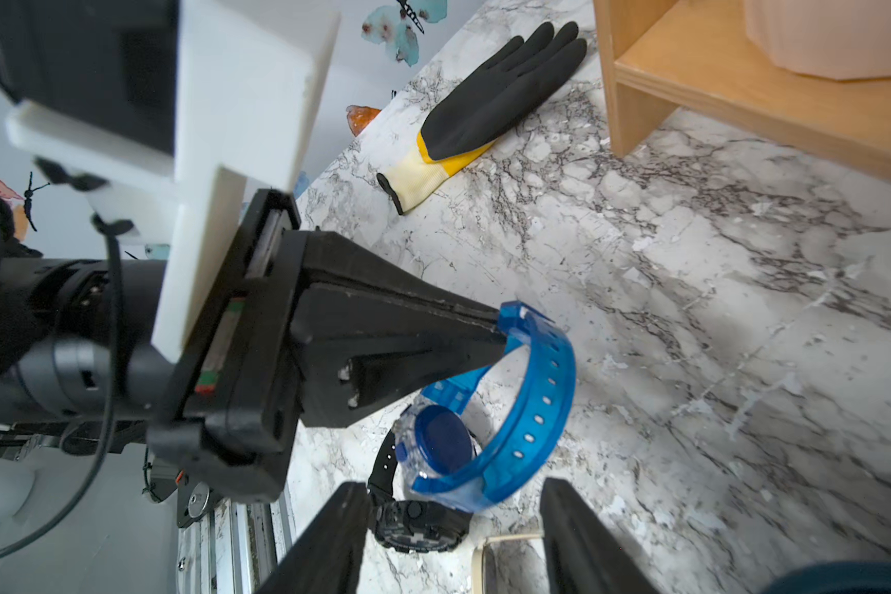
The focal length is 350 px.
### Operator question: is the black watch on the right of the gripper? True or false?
False.

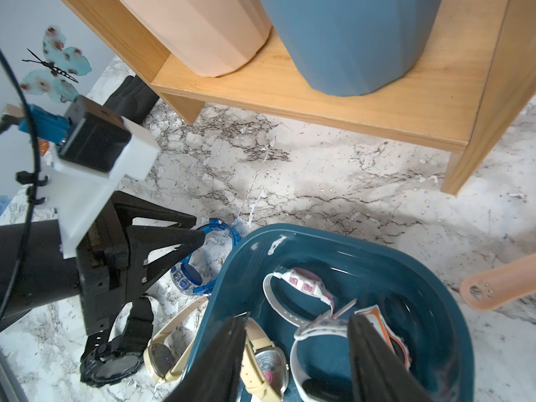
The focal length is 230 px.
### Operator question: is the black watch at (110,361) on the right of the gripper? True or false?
False.

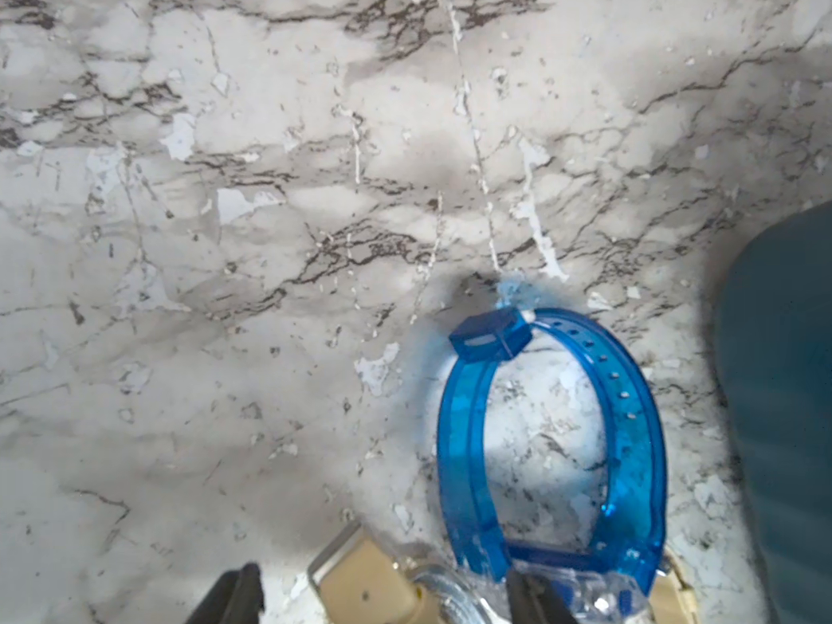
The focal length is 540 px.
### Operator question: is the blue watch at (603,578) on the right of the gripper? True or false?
True.

